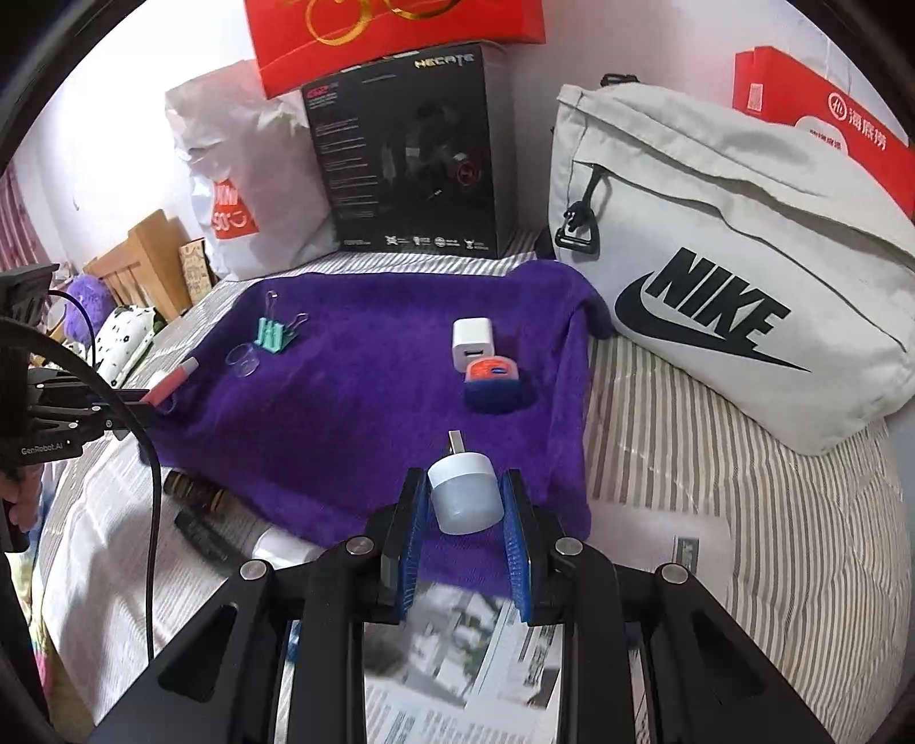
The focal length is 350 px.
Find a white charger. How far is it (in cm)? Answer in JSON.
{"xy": [472, 334], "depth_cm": 23.3}
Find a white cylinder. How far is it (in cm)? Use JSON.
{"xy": [465, 486], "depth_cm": 10.8}
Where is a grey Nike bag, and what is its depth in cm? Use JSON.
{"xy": [738, 246], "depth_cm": 15.0}
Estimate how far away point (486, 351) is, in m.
0.23
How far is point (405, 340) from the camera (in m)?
0.28
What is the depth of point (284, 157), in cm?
30.0
